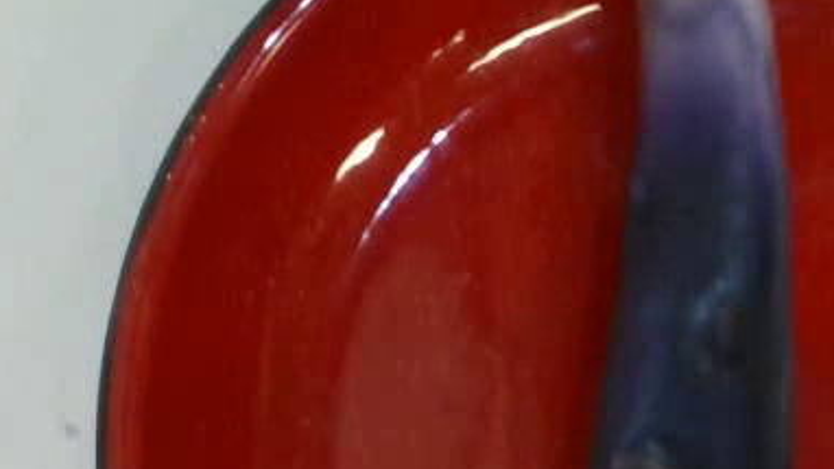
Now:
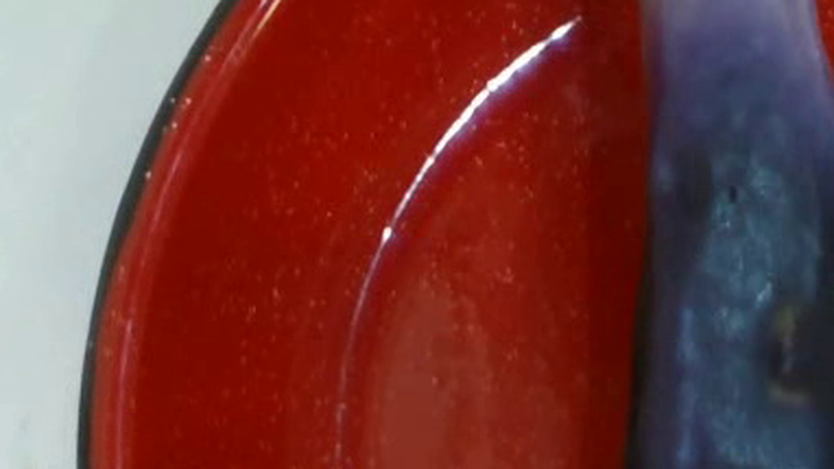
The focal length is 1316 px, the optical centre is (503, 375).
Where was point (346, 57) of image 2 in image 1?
[339, 90]
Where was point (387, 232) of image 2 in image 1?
[369, 236]
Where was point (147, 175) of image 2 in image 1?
[168, 176]
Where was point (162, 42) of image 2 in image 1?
[196, 74]
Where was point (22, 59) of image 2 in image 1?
[80, 84]
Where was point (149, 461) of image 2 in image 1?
[156, 410]
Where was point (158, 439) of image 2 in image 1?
[164, 393]
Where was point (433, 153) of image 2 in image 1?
[411, 172]
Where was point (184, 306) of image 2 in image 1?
[193, 286]
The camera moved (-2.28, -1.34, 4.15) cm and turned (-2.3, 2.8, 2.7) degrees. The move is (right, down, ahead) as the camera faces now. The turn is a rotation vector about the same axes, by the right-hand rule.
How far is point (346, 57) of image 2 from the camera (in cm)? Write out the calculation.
Match in image 1: (339, 90)
Lens distortion: small
With the camera's turn undone = (339, 90) rotated by (2.3, -2.8, -2.7) degrees = (257, 42)
Disparity in x = 257 − 346 = -89 px
Pixels from centre = 257 − 503 = -246 px
Depth = (focal length × move right − pixels from centre × move ahead) / disparity = (1316 × (-2.28) − (-246) × 4.15) / (-89) = (-3000.48 − (-1020.9)) / (-89) = -1979.58 / (-89) = 22.2 cm
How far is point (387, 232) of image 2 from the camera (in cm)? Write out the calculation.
Match in image 1: (369, 236)
Lens distortion: small
With the camera's turn undone = (369, 236) rotated by (2.3, -2.8, -2.7) degrees = (295, 189)
Disparity in x = 295 − 387 = -92 px
Pixels from centre = 295 − 503 = -208 px
Depth = (focal length × move right − pixels from centre × move ahead) / disparity = (1316 × (-2.28) − (-208) × 4.15) / (-92) = (-3000.48 − (-863.2)) / (-92) = -2137.28 / (-92) = 23.2 cm
